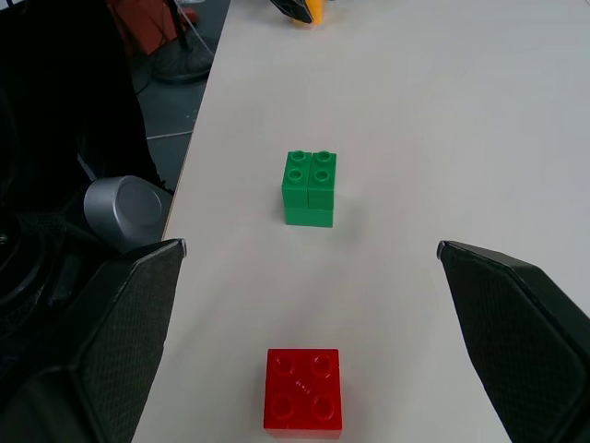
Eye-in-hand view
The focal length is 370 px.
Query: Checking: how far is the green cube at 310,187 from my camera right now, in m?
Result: 0.206 meters
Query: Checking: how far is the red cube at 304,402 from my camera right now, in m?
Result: 0.141 meters
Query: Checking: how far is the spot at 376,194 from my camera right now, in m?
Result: 0.247 meters
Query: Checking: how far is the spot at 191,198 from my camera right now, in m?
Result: 0.256 meters
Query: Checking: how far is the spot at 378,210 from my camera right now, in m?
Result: 0.239 meters
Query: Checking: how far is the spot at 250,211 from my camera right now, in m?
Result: 0.245 meters
